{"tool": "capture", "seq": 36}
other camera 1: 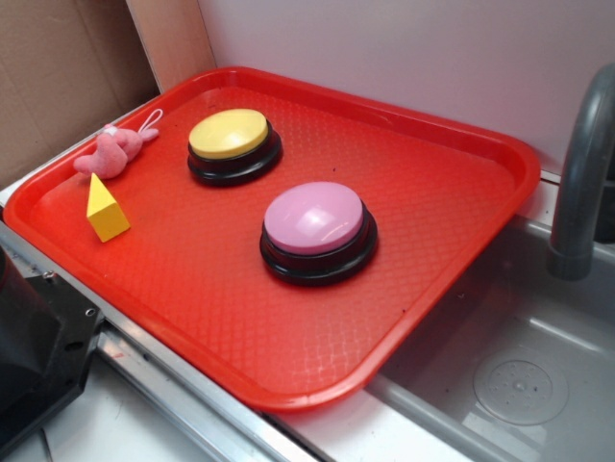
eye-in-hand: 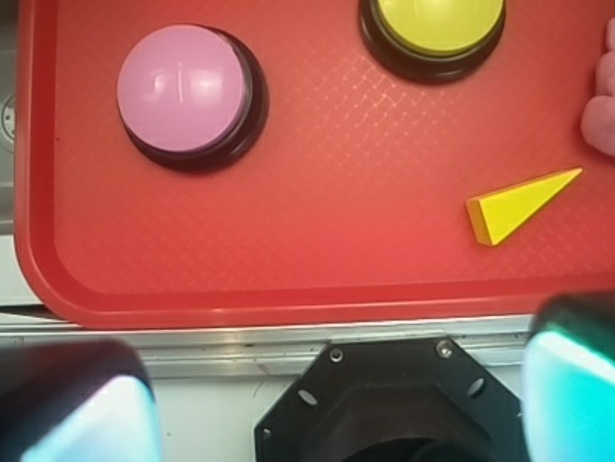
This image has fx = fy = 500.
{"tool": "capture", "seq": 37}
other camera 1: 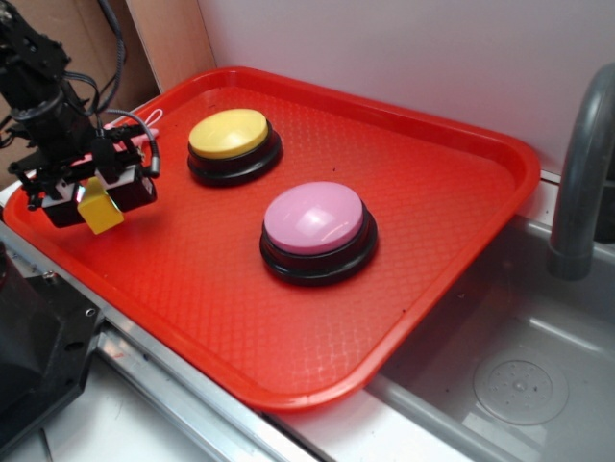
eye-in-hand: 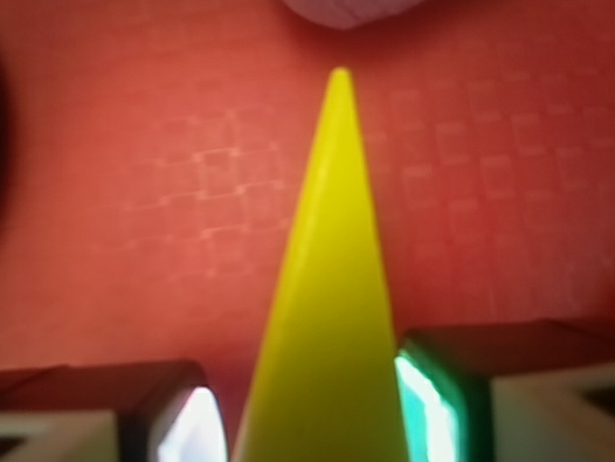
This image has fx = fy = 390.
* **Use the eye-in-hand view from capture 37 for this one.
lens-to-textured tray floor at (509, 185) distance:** 8.0 cm
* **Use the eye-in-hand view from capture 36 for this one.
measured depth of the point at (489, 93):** 29.1 cm
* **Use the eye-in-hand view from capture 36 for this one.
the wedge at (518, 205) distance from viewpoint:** 26.5 cm
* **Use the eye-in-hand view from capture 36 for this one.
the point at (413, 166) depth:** 29.4 cm
